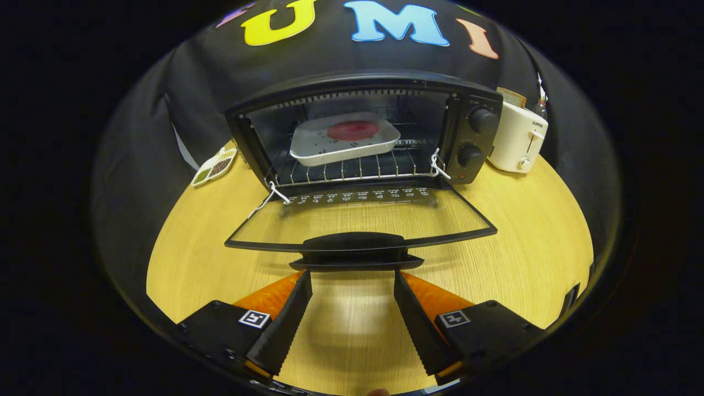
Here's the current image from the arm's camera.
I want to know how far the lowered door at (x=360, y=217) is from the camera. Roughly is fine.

around 25 centimeters

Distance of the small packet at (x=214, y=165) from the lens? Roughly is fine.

around 41 centimeters

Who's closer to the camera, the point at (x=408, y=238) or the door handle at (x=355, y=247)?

the door handle at (x=355, y=247)

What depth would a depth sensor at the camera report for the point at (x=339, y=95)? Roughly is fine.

around 16 centimeters

